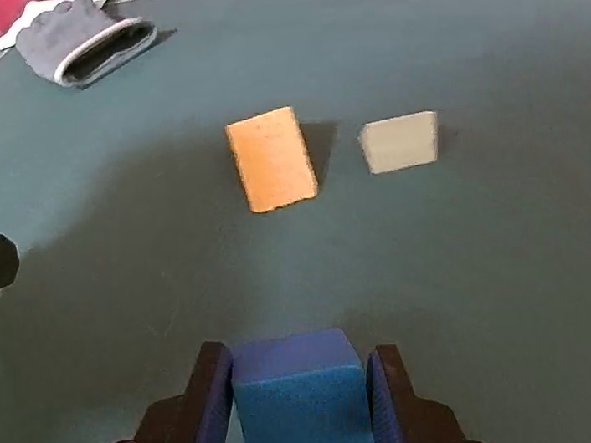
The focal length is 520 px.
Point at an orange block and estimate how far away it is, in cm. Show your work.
Position in the image: (269, 150)
Opposite edges: (258, 115), (286, 205)
Span in pixels = √((286 − 258)² + (205 − 115)²) = 94 px
Actual span ≈ 4.1 cm
Distance from the camera = focal length × actual span ÷ span in pixels = 520 × 4.1 ÷ 94 = 22.7 cm
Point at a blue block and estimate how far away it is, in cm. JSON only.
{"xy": [301, 398], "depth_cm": 10.8}
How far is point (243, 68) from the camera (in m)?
0.321
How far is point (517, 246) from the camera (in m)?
0.185
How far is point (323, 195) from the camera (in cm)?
22.4
